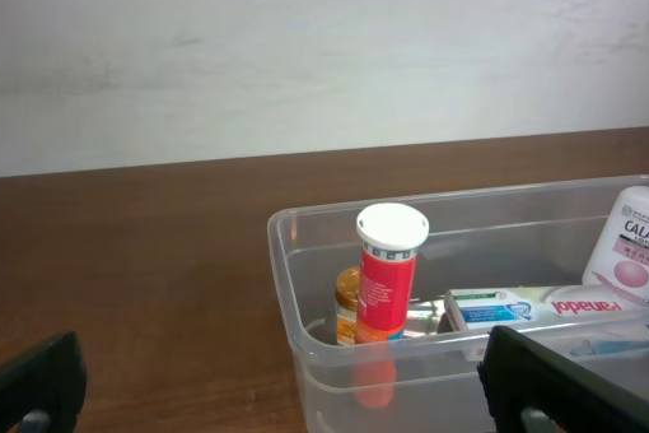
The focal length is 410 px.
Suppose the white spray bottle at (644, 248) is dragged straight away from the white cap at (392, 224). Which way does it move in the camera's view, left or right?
right
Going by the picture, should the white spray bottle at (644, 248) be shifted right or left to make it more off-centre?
right
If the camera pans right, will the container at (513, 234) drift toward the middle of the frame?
yes
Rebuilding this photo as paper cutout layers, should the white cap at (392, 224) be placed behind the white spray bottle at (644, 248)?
no
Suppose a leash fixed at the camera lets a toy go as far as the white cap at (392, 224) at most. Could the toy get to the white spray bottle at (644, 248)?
no
